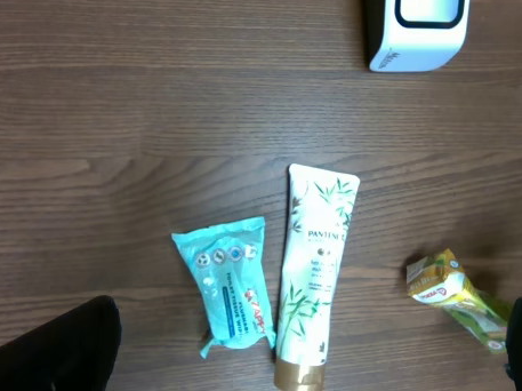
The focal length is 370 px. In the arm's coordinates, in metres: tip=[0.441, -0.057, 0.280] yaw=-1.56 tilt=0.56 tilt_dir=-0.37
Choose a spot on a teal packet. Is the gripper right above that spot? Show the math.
Teal packet: pixel (221, 248)
Going straight down, the gripper lands at: (242, 237)
Error right in the picture: about -0.019 m
Error up in the picture: about -0.010 m
Picture right, in the arm's axes = (cos(yaw), sin(yaw)) = (cos(-1.56), sin(-1.56)) = (0.011, -1.000)
Picture up, in the arm's axes = (-sin(yaw), cos(yaw)) = (1.000, 0.011)
Move = error right * picture right + error up * picture up = -0.019 * (0.011, -1.000) + (-0.010) * (1.000, 0.011) = (-0.010, 0.019) m
Goal = tip + move = (0.441, -0.057) + (-0.010, 0.019) = (0.431, -0.038) m
Length of the move = sqrt((-0.010)^2 + 0.019^2) = 0.021 m
Lined up (within 0.02 m)? 0.021 >= 0.02, so no
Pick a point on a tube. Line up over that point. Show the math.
Tube: pixel (322, 189)
Going straight down, the gripper lands at: (242, 237)
Error right in the picture: about 0.079 m
Error up in the picture: about 0.047 m
Picture right, in the arm's axes = (cos(yaw), sin(yaw)) = (cos(-1.56), sin(-1.56)) = (0.011, -1.000)
Picture up, in the arm's axes = (-sin(yaw), cos(yaw)) = (1.000, 0.011)
Move = error right * picture right + error up * picture up = 0.079 * (0.011, -1.000) + 0.047 * (1.000, 0.011) = (0.048, -0.078) m
Goal = tip + move = (0.441, -0.057) + (0.048, -0.078) = (0.489, -0.135) m
Length of the move = sqrt(0.048^2 + (-0.078)^2) = 0.092 m
Lined up to begin with (within 0.02 m)? 0.092 >= 0.02, so no
